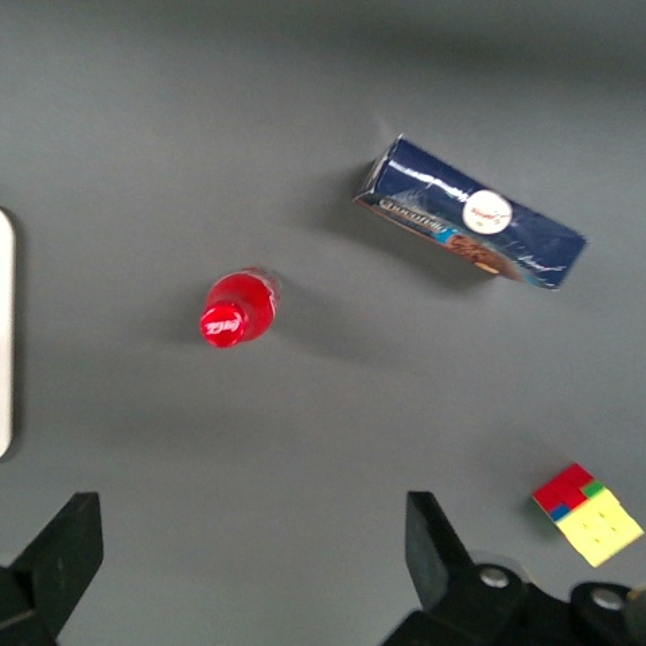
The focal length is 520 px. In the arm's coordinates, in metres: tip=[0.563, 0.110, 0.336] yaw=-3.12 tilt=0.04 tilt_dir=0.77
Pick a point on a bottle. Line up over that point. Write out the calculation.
Bottle: pixel (240, 299)
Going straight down, the gripper lands at: (283, 321)
Error right in the picture ≈ -0.024 m
Error up in the picture ≈ 0.038 m
Picture right, in the arm's axes = (cos(yaw), sin(yaw)) = (cos(-3.12), sin(-3.12)) = (-1.000, -0.022)
Picture up, in the arm's axes = (-sin(yaw), cos(yaw)) = (0.022, -1.000)
Move = error right × picture right + error up × picture up = -0.024 × (-1.000, -0.022) + 0.038 × (0.022, -1.000) = (0.025, -0.037) m
New position = tip + move = (0.563, 0.110) + (0.025, -0.037) = (0.588, 0.073) m
Distance to move = √(0.025² + (-0.037)²) = 0.045 m
Already lined up (within 0.02 m)? 0.045 ≥ 0.02, so no
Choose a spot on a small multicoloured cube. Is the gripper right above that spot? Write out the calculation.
Small multicoloured cube: pixel (580, 505)
Going straight down, the gripper lands at: (283, 321)
Error right in the picture ≈ 0.269 m
Error up in the picture ≈ -0.165 m
Picture right, in the arm's axes = (cos(yaw), sin(yaw)) = (cos(-3.12), sin(-3.12)) = (-1.000, -0.022)
Picture up, in the arm's axes = (-sin(yaw), cos(yaw)) = (0.022, -1.000)
Move = error right × picture right + error up × picture up = 0.269 × (-1.000, -0.022) + (-0.165) × (0.022, -1.000) = (-0.273, 0.159) m
New position = tip + move = (0.563, 0.110) + (-0.273, 0.159) = (0.290, 0.269) m
Distance to move = √((-0.273)² + 0.159²) = 0.316 m
Lined up (within 0.02 m)? 0.316 ≥ 0.02, so no
